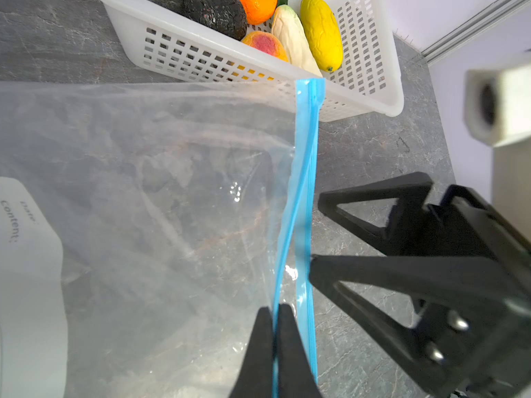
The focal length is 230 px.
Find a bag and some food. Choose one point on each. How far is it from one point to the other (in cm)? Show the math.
Bag: pixel (49, 232), depth ≈ 17.8 cm
Food: pixel (259, 39), depth ≈ 25.5 cm
Difference in the image plane ≈ 24.4 cm
Depth difference = 25.5 − 17.8 = 7.7 cm
Total distance = √(difference in the image plane² + depth difference²) = √(24.4² + 7.7²) = 25.6 cm
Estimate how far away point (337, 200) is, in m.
0.178
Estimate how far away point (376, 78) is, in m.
0.332
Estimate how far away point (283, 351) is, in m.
0.067
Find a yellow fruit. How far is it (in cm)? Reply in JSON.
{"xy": [316, 16], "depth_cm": 35.4}
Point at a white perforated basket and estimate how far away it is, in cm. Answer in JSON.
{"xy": [177, 48], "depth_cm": 19.6}
